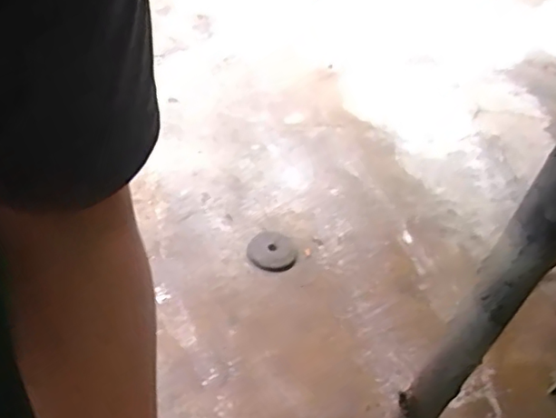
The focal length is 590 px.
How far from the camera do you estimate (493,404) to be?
4.669 ft

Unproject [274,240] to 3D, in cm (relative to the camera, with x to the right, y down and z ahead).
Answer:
(-1.4, 9.9, 175.5)

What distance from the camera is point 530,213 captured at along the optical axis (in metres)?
0.605

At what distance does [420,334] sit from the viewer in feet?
5.123

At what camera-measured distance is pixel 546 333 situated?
1.492 metres

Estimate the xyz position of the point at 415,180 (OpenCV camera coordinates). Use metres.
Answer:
(0.468, -0.086, 2.115)

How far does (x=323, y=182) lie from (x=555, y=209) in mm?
1492

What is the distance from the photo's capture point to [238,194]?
1963 mm

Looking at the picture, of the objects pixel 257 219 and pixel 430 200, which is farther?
pixel 430 200

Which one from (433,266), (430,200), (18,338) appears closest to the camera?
(18,338)

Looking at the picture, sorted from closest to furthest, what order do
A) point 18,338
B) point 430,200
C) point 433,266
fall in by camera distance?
point 18,338, point 433,266, point 430,200

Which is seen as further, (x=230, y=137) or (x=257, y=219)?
(x=230, y=137)

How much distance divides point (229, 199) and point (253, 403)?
72.4cm

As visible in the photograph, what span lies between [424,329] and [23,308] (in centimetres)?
137.5

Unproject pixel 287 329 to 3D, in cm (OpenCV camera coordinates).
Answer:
(2.5, 32.0, 153.8)

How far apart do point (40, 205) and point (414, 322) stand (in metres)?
1.413

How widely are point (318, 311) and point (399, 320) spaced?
0.220 m

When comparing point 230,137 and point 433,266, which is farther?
point 230,137

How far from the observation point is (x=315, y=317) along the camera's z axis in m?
1.580

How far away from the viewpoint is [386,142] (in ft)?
7.264

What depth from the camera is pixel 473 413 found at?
140.3cm

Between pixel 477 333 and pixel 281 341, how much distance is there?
0.831m

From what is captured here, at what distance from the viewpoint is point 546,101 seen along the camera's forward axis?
253.7 centimetres
